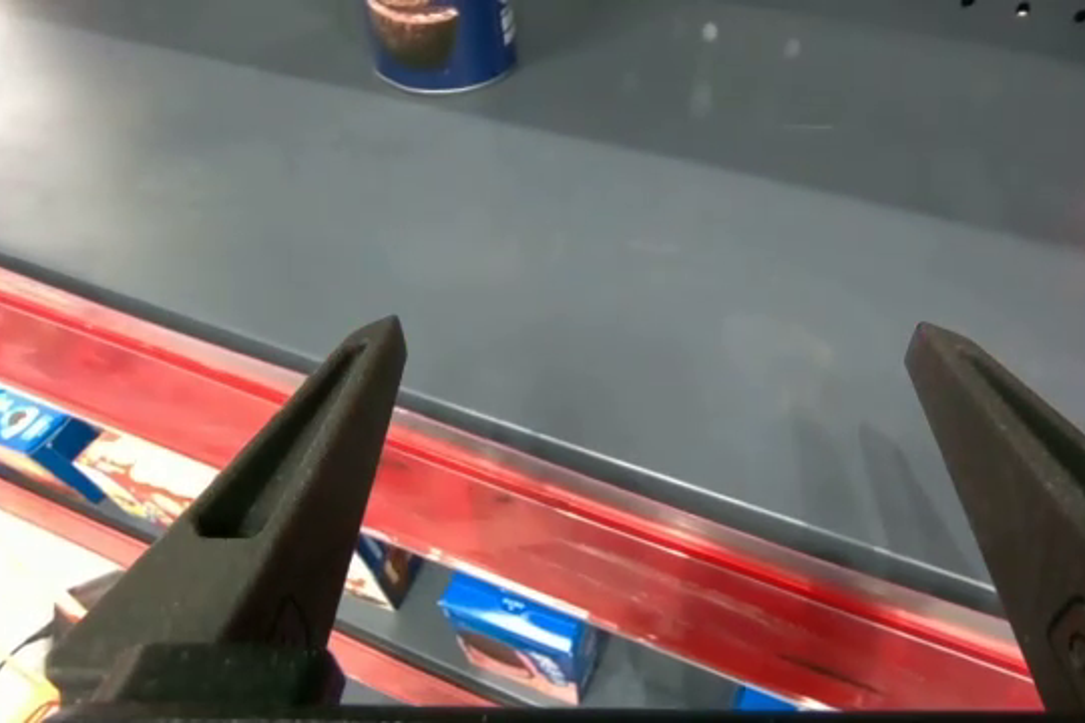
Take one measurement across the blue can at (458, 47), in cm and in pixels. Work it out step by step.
Real size ≈ 5.6 cm
Endpoints: (374, 47), (515, 47)
Size in pixels = 515 - 374 = 141 px
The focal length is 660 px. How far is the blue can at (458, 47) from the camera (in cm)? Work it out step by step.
Depth = focal length * real size / size in pixels = 660 * 5.6 / 141 = 26.2 cm
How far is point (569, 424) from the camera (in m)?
0.168
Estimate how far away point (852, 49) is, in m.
0.295
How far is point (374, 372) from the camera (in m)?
0.107
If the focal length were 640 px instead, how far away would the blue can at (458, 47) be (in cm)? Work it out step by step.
Depth = focal length * real size / size in pixels = 640 * 5.6 / 141 = 25.4 cm
